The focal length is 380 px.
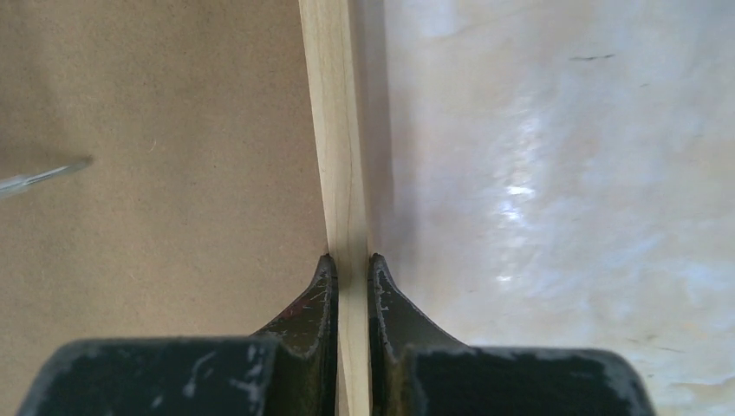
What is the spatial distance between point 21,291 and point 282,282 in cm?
13.4

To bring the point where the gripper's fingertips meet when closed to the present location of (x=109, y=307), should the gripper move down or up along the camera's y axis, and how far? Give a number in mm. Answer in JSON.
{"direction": "down", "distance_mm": 26}

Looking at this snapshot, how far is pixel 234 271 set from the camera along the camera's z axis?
0.163 metres

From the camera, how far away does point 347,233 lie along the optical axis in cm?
14.2

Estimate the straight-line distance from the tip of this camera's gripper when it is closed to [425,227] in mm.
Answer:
30

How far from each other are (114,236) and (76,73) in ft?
0.222

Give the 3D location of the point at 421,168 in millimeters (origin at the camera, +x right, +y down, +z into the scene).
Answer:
(20, -16, 142)

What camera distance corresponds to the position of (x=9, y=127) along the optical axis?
0.152 m

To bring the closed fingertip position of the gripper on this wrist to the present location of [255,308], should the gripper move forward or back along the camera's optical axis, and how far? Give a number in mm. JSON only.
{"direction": "forward", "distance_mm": 20}

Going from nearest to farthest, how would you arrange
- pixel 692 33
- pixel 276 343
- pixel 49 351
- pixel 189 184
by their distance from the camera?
pixel 276 343 → pixel 692 33 → pixel 189 184 → pixel 49 351

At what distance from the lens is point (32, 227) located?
0.549ft

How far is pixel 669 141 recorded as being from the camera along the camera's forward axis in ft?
0.419

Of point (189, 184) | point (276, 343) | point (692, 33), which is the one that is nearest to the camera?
point (276, 343)

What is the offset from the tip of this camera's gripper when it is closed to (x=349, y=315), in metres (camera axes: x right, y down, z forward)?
(-0.003, 0.018, -0.011)

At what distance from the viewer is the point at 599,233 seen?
14.2 centimetres

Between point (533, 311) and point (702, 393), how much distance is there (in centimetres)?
8.3

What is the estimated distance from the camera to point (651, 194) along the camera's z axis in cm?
13.4

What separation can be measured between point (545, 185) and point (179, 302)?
0.542 ft

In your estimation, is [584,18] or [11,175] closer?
[584,18]

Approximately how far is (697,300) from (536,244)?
6.8 centimetres

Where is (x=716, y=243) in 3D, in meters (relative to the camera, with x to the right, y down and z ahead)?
(0.130, 0.012, 0.138)

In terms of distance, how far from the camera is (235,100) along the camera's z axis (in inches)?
5.44

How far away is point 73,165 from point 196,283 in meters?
0.071

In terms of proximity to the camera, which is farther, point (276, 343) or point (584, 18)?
point (584, 18)

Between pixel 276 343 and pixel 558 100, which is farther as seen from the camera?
pixel 558 100

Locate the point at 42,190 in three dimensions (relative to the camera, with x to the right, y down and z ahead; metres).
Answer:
(-0.141, -0.009, 0.160)

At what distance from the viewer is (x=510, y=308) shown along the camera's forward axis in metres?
0.158
